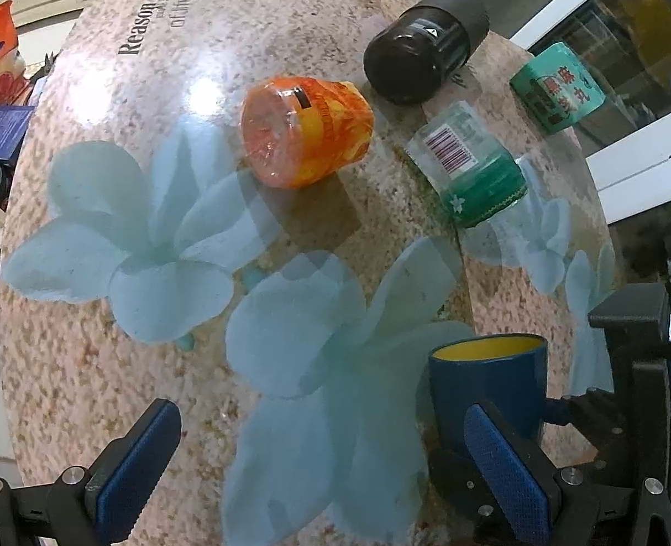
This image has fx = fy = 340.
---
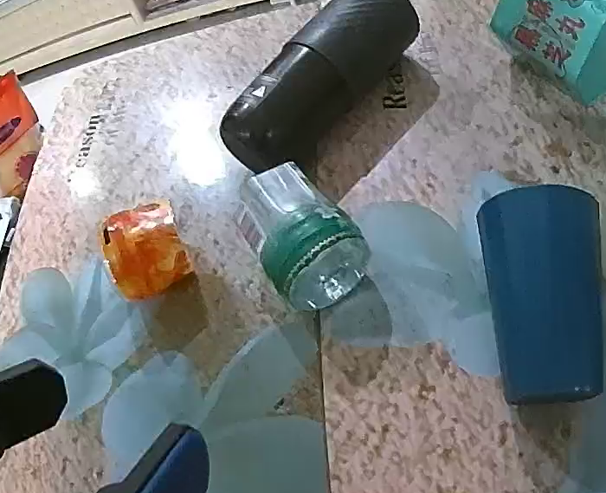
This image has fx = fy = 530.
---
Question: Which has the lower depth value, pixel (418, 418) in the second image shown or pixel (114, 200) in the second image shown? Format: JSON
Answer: {"value": "pixel (418, 418) in the second image shown"}

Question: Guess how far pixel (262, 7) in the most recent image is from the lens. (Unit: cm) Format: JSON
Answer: {"value_cm": 179.0}

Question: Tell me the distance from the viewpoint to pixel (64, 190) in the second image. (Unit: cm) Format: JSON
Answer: {"value_cm": 47.3}

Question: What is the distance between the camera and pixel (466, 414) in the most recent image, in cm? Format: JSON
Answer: {"value_cm": 28.1}

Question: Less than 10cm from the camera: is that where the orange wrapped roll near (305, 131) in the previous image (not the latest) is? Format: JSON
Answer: {"value": false}

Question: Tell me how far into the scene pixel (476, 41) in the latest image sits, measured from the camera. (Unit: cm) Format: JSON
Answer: {"value_cm": 42.6}

